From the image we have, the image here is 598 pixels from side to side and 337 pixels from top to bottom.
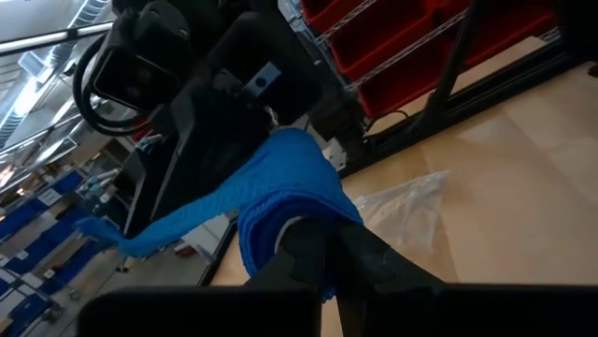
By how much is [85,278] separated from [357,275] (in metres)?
5.738

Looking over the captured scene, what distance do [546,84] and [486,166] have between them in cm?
17.4

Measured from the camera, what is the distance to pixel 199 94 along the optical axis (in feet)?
0.549

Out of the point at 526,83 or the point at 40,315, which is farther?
the point at 40,315

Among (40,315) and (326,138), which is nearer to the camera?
(326,138)

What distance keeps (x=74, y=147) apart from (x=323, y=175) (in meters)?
6.193

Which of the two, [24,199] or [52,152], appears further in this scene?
[52,152]

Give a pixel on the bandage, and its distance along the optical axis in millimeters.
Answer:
[279, 211], 99 millimeters

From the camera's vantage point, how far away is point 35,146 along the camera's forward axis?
4.766 m

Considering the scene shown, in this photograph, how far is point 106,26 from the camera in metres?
3.283

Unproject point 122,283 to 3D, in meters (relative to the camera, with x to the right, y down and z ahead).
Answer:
(-2.197, 1.380, 3.695)

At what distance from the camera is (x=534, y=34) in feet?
4.866

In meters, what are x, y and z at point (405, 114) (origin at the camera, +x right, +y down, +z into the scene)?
(0.198, -0.106, 0.569)

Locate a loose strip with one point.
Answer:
[143, 245]

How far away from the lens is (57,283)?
4235 millimetres

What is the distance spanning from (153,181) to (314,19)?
167.7 cm

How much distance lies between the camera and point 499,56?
0.575 metres

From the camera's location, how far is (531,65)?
1.532ft

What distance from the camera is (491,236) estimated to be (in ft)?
1.016
